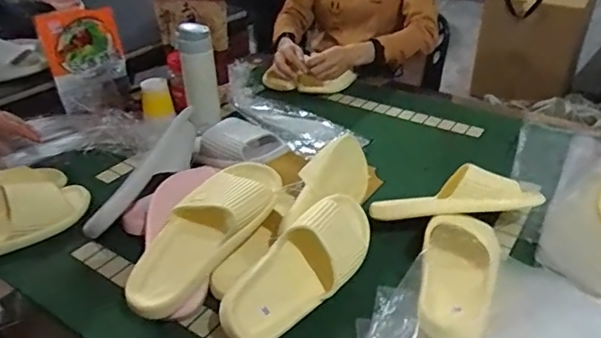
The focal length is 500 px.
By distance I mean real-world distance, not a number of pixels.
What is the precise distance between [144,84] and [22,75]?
0.756 ft

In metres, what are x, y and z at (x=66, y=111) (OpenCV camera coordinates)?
(-0.464, -0.114, 1.012)

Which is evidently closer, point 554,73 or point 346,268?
point 346,268

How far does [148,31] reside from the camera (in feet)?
3.725

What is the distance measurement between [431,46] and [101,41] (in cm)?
76.8

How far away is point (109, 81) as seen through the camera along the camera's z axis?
41.01 inches

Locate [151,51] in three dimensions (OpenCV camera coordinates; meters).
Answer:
(-0.343, -0.272, 1.172)

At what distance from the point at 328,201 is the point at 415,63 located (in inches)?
27.76

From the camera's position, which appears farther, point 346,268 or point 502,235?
point 502,235

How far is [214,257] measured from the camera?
0.651m

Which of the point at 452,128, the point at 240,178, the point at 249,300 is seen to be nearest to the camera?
the point at 249,300

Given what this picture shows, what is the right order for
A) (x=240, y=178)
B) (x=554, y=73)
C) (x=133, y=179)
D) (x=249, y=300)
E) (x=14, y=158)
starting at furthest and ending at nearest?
(x=554, y=73), (x=14, y=158), (x=133, y=179), (x=240, y=178), (x=249, y=300)

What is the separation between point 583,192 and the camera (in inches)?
30.83

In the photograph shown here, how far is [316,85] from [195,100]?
27.7 cm

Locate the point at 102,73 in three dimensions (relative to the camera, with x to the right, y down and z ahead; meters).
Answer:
(-0.402, -0.195, 1.034)

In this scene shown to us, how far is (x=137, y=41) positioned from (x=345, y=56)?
1.558 ft

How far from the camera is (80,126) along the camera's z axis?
1.009 m

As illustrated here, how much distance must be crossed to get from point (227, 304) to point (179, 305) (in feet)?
0.206

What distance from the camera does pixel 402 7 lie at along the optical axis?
1.279 metres

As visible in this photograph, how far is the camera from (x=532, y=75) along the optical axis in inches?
90.72

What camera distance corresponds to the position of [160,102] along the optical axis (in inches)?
42.43

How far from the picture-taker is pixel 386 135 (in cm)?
105.7

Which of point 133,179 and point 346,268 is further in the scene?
point 133,179
